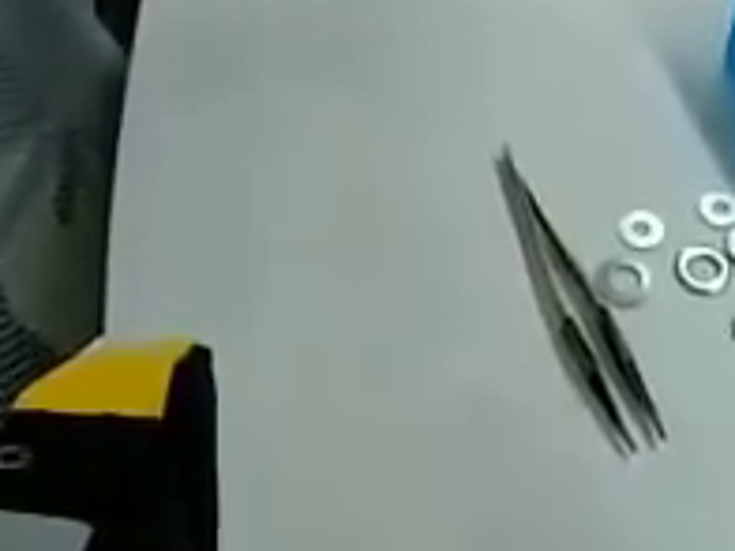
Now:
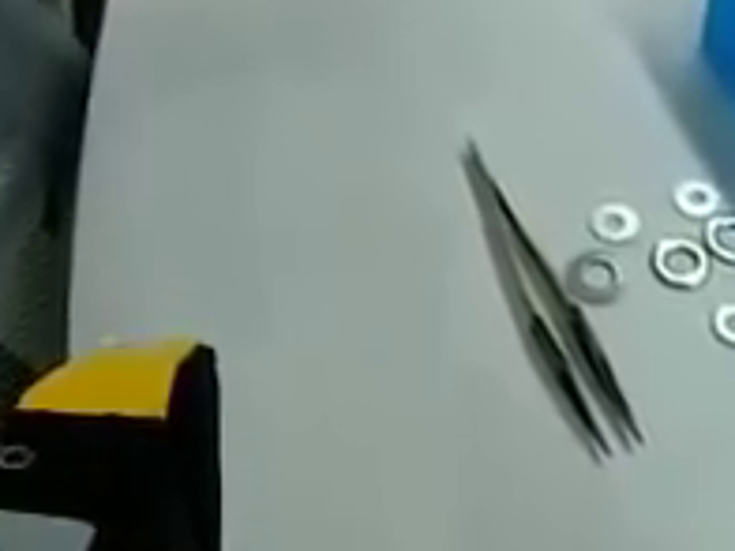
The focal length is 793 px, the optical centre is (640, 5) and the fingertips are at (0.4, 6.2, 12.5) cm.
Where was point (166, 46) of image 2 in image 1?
[198, 48]
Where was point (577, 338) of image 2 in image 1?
[606, 339]
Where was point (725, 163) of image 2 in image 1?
out of view
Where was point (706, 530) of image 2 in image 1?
[723, 527]
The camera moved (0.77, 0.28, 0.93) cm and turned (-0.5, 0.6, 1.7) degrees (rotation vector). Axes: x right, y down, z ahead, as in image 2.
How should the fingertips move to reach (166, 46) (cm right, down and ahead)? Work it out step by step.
Same point in image 1: (198, 48)
Lens distortion: too large to triangulate
Depth ≈ 29.1 cm
Right of the camera ≈ -19.9 cm
Down from the camera ≈ 1.7 cm
From the fingertips = (right, down, depth) - fingertips = (-19.9, 1.7, 29.1) - (0.4, 6.2, 12.5) = (-20.3, -4.5, 16.6) cm
Between the fingers? no
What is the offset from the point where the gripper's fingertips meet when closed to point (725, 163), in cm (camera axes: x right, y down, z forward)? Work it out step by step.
Same point in image 1: out of view, so can't triangulate
Depth ≈ 28.5 cm
Right of the camera = (x - centre x) × depth / focal length = (725 - 640) × 28.5 / 793 = 3.1 cm
Down from the camera = (y - centre y) × depth / focal length = (163 - 5) × 28.5 / 793 = 5.7 cm
From the fingertips = (right, down, depth) - fingertips = (3.1, 5.7, 28.5) - (0.4, 6.2, 12.5) = (2.7, -0.5, 16.0) cm
Between the fingers? no
